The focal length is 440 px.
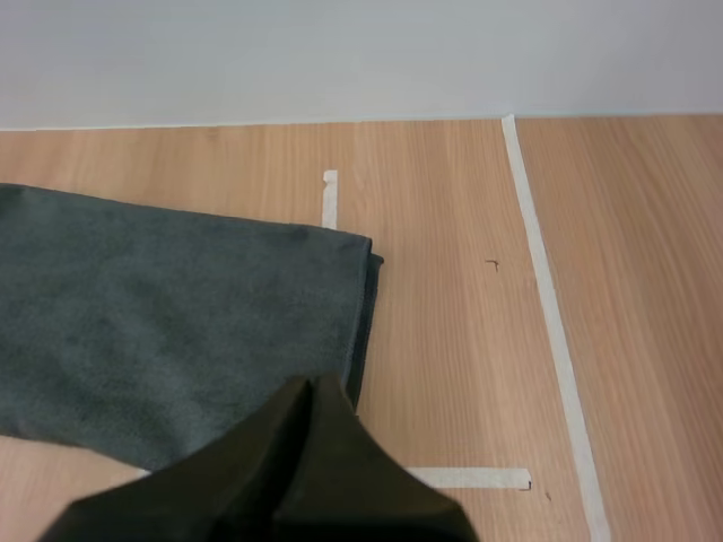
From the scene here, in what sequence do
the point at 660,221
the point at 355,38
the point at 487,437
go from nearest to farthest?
the point at 487,437 < the point at 355,38 < the point at 660,221

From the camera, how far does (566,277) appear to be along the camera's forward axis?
364 mm

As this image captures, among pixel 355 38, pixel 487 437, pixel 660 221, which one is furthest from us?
pixel 660 221

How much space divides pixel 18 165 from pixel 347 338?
368 millimetres

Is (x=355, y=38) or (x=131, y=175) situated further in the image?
(x=131, y=175)

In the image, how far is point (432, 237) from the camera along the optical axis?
0.38 m

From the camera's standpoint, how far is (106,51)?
0.36 m

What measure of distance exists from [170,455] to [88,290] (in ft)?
0.50

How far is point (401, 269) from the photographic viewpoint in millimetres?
366

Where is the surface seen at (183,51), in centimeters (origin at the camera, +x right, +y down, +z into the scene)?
(-15.1, -18.5, 35.8)

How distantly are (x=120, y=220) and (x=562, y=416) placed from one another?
0.39m

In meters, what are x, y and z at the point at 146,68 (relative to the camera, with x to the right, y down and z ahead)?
(-0.190, -0.178, 0.373)

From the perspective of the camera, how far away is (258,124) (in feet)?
1.43

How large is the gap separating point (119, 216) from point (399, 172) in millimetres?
254

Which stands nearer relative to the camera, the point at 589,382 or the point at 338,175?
the point at 589,382

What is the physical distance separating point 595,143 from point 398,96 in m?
0.21

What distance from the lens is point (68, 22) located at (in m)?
0.34

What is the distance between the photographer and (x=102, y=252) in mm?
362

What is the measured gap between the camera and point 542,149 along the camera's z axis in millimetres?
431

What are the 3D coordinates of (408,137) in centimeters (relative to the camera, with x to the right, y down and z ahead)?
(4.2, -13.8, 43.8)

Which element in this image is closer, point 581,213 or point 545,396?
point 545,396

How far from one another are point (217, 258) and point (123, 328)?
0.09 m

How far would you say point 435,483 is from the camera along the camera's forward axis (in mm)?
287
